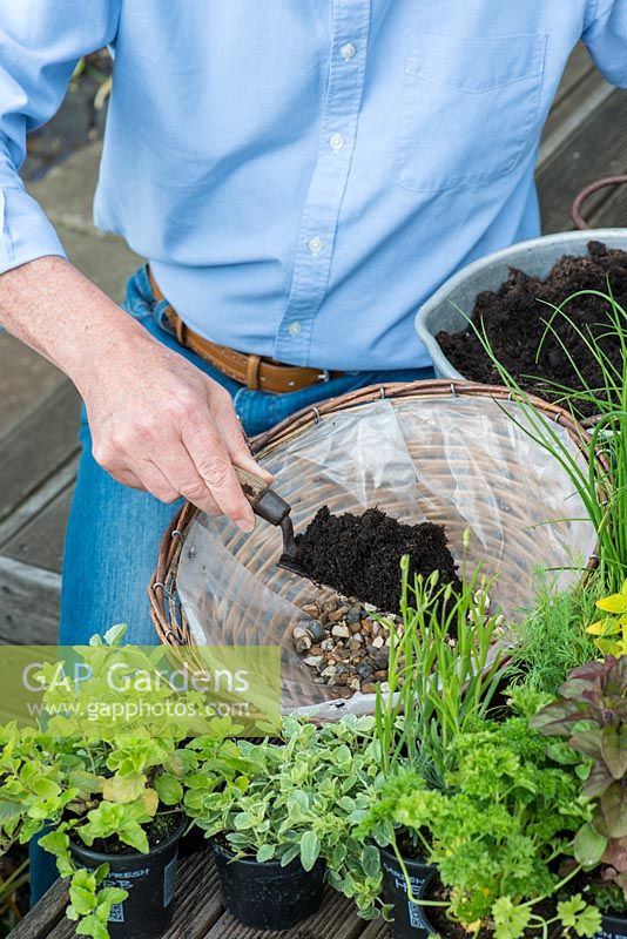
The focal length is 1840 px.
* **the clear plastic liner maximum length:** 1.2 ft
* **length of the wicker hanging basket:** 1.3 ft
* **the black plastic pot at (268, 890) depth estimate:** 4.5 ft
